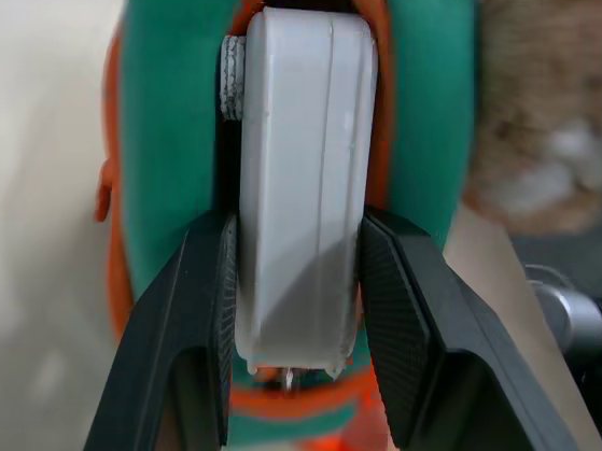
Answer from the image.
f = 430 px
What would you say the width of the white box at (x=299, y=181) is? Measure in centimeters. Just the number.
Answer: 2.5
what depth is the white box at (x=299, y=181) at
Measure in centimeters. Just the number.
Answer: 8.3
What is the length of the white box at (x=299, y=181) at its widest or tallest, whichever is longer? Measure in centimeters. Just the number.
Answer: 7.4
